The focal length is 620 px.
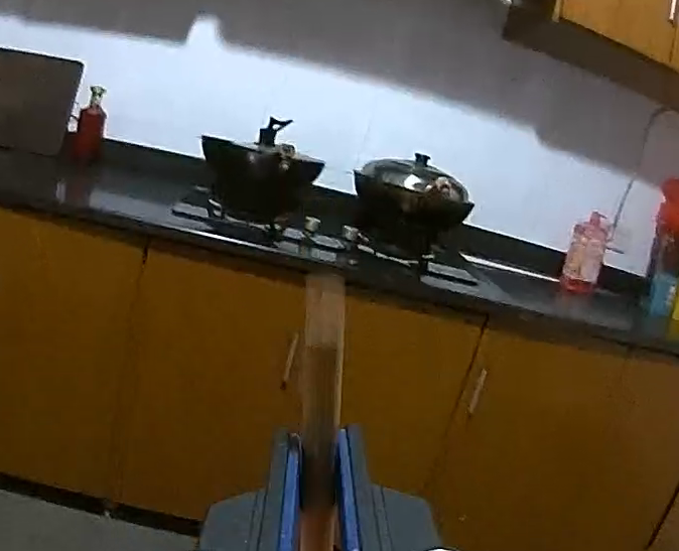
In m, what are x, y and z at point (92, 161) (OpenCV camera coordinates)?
(-0.720, -0.336, 1.699)

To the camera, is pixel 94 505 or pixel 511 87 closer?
pixel 94 505

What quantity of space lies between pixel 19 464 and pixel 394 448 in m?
0.919

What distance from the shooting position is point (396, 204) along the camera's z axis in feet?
5.009

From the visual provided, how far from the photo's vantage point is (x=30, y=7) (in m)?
1.609

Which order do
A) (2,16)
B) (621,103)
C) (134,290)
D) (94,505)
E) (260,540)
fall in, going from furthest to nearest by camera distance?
(621,103) → (2,16) → (94,505) → (134,290) → (260,540)

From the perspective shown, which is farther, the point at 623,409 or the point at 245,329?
the point at 623,409

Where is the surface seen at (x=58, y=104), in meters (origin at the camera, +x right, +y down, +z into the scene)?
(-0.818, -0.508, 1.646)

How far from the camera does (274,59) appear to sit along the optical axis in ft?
5.701

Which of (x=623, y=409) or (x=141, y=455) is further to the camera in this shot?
(x=623, y=409)

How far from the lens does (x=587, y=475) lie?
4.934 feet

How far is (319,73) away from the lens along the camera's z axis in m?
1.761

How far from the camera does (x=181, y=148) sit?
1756mm

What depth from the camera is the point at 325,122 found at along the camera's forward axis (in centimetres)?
179.2

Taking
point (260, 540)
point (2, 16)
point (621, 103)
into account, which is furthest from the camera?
point (621, 103)

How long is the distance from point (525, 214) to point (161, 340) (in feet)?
3.967

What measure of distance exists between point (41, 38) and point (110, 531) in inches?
55.80

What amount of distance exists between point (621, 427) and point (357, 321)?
0.779m

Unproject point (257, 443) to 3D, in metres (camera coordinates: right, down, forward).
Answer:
(-0.185, 0.382, 1.370)

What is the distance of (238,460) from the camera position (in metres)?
1.375

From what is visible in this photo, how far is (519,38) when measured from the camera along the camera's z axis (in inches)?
69.22

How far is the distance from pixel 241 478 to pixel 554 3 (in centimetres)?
144.1

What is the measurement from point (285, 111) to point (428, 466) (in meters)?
1.064
